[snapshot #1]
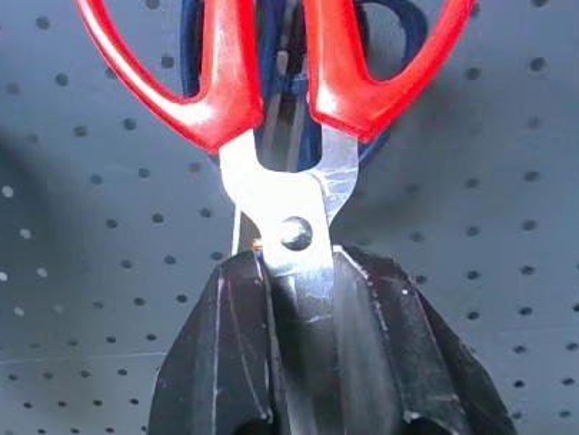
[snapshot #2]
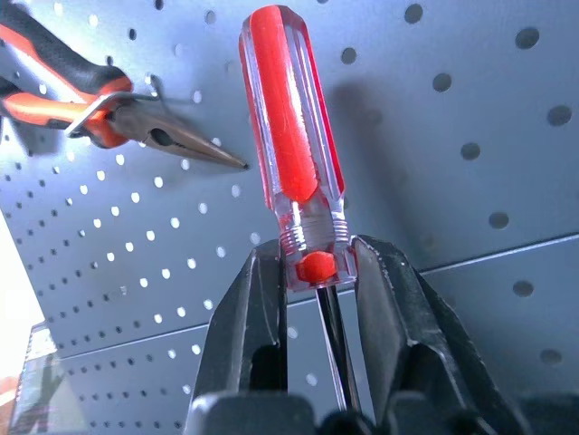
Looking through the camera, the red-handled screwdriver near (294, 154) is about 9.7cm away.
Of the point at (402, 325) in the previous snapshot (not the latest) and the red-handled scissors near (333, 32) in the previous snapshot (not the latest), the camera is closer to the point at (402, 325) in the previous snapshot (not the latest).
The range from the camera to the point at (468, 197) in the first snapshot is 24.6cm.
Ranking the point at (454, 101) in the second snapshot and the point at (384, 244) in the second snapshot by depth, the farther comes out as the point at (454, 101) in the second snapshot.
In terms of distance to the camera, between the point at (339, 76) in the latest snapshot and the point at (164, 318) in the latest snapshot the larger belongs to the point at (164, 318) in the latest snapshot.
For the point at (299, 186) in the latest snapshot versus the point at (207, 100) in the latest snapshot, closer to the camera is the point at (299, 186) in the latest snapshot.
